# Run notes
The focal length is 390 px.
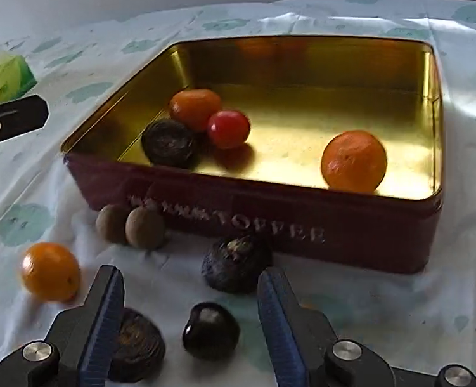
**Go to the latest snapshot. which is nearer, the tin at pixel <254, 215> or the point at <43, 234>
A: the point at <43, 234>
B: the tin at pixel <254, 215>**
B

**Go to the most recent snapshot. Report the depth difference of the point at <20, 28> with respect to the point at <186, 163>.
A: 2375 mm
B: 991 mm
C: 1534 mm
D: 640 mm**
D

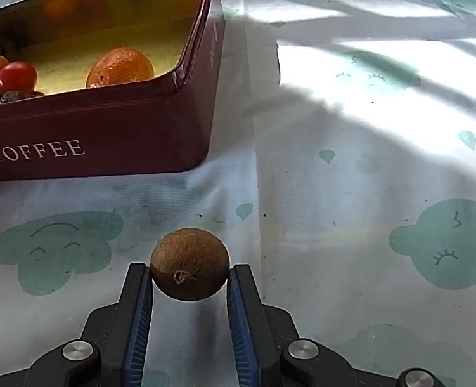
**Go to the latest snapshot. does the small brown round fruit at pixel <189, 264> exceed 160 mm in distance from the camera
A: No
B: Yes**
A

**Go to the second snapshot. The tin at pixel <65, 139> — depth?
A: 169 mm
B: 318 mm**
A

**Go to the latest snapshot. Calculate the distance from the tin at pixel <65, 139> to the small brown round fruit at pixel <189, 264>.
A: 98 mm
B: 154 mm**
A

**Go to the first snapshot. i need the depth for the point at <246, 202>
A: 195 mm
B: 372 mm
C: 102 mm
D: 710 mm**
A

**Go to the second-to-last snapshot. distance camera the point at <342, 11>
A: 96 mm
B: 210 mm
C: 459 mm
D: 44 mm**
C

